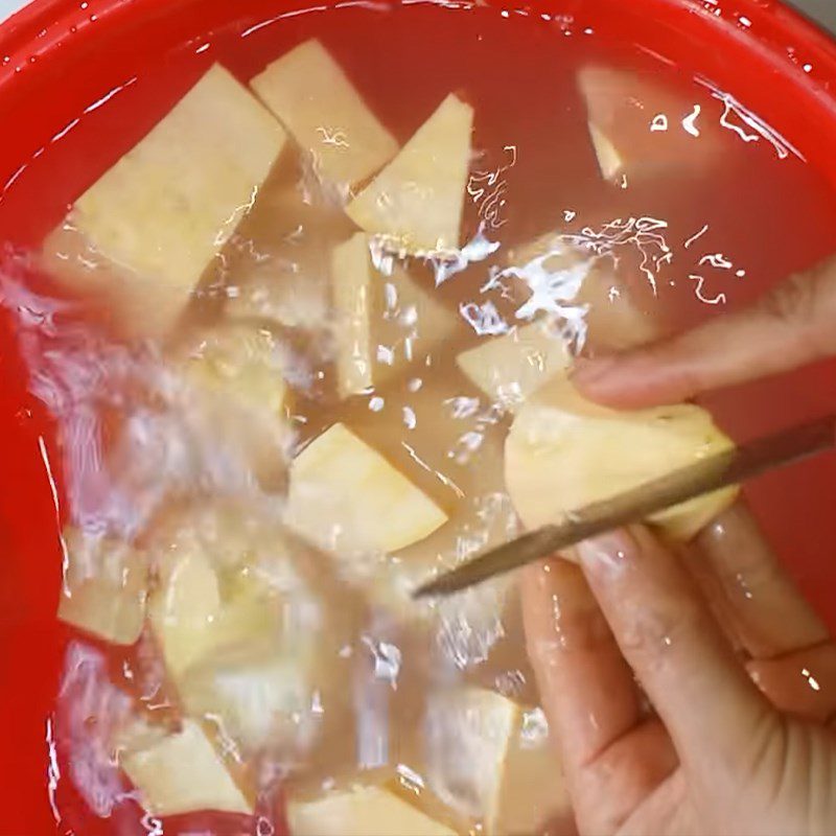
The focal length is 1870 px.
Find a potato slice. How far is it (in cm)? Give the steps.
Location: (168, 204)
Edge pixels: (99, 292), (252, 97)
Size in the image = √((252 - 99)² + (292 - 97)²) = 248 px
Actual size ≈ 6.5 cm
Depth = focal length × actual size / size in the image = 1870 × 6.5 / 248 = 49.0 cm
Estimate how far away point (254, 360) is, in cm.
49.5
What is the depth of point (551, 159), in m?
0.500
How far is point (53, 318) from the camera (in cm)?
49.5
